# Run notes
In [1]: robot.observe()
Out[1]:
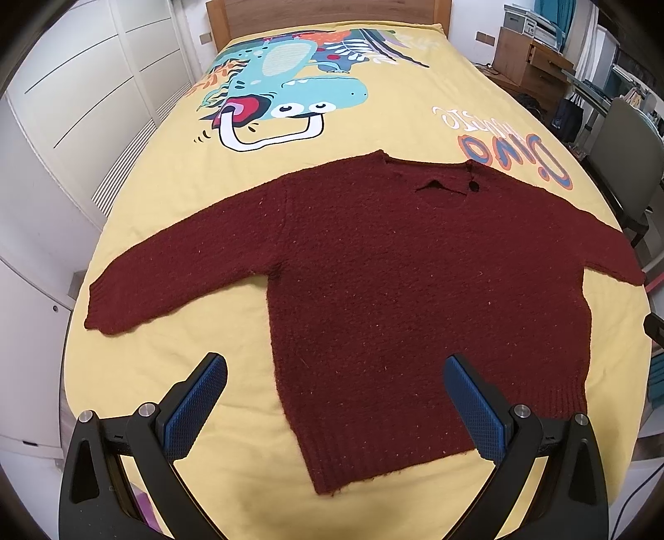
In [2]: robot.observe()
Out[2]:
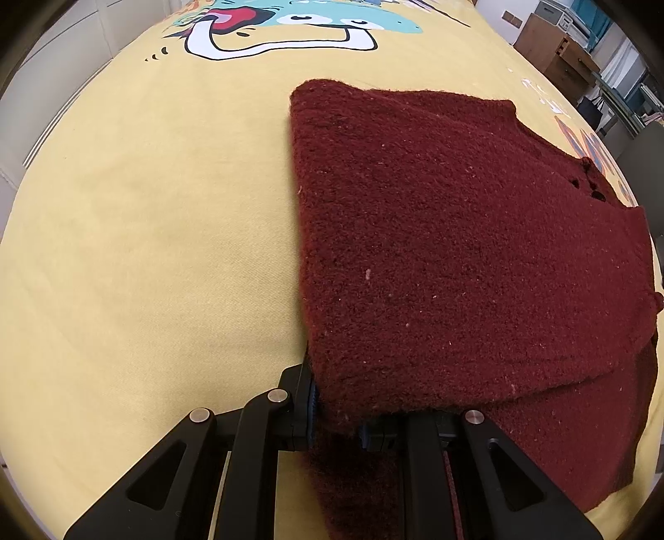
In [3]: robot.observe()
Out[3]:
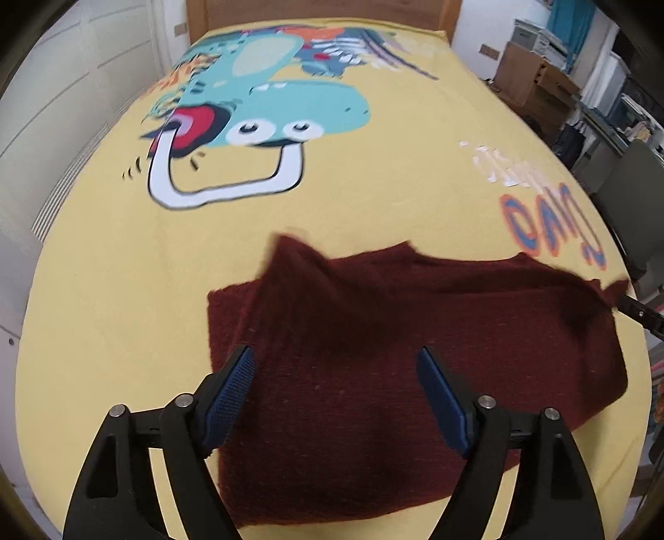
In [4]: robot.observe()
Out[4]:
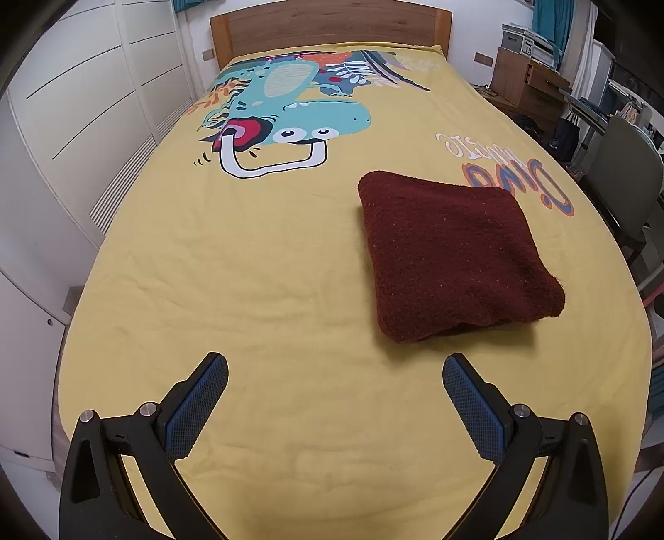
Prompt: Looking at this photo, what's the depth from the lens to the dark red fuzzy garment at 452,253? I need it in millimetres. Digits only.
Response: 258

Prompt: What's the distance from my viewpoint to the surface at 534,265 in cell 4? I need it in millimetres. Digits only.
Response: 241

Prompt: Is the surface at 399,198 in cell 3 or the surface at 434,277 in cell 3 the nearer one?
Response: surface at 434,277 in cell 3

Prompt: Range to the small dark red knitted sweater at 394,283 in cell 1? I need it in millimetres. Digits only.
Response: 301

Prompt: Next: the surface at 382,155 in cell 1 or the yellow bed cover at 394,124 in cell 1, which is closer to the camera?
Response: surface at 382,155 in cell 1

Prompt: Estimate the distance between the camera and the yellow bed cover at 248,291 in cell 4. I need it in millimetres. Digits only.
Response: 316

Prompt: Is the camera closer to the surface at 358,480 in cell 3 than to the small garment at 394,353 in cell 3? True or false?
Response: True

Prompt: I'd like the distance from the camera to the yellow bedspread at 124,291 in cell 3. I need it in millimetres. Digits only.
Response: 216

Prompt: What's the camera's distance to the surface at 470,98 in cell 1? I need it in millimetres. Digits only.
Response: 573

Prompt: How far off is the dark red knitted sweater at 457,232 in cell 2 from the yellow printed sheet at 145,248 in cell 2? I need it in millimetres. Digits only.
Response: 153

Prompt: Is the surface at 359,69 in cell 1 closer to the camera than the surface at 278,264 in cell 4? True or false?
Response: False

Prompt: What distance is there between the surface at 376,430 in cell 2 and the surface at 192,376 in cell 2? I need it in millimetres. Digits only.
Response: 76

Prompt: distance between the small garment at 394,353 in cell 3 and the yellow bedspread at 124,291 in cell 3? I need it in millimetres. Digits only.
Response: 293

